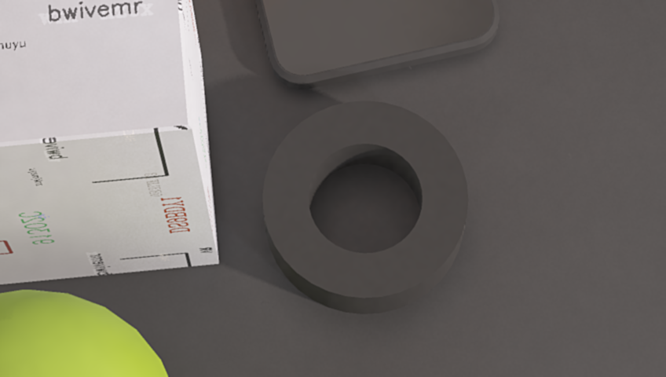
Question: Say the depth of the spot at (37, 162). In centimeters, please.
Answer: ~52.3cm.

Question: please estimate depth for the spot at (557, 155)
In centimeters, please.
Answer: ~63.7cm.

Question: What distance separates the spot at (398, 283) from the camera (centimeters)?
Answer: ~60.6cm.

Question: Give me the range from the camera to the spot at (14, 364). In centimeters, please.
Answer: ~54.5cm.

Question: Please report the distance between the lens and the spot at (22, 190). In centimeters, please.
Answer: ~54.3cm.

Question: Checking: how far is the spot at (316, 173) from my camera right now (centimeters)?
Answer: ~61.9cm.

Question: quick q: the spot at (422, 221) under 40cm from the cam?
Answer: No.

